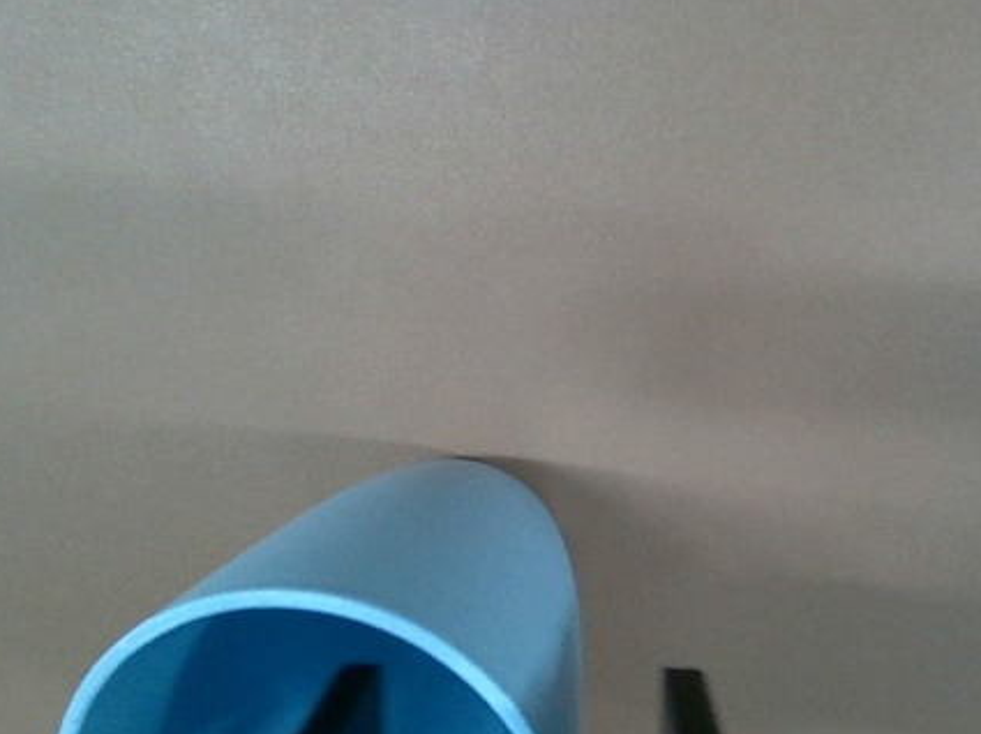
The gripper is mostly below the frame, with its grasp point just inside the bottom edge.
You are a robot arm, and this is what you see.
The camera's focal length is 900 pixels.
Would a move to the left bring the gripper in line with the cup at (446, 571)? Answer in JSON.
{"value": true}

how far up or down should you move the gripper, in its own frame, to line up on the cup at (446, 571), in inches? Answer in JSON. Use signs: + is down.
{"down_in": -1.4}

